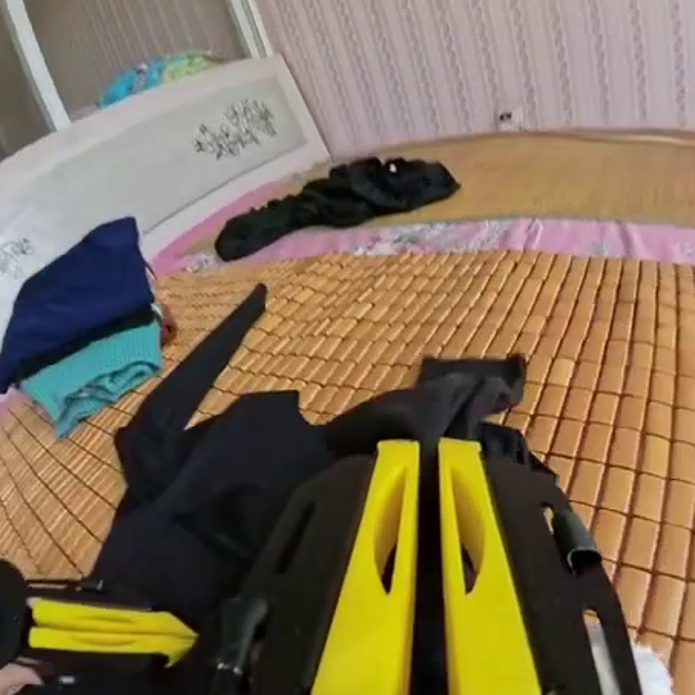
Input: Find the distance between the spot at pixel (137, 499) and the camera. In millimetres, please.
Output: Roughly 384 millimetres
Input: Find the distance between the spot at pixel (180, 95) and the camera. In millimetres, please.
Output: Roughly 1233 millimetres
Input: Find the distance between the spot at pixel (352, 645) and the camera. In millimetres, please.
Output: Roughly 58 millimetres
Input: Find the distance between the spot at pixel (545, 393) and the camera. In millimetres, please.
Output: Roughly 325 millimetres
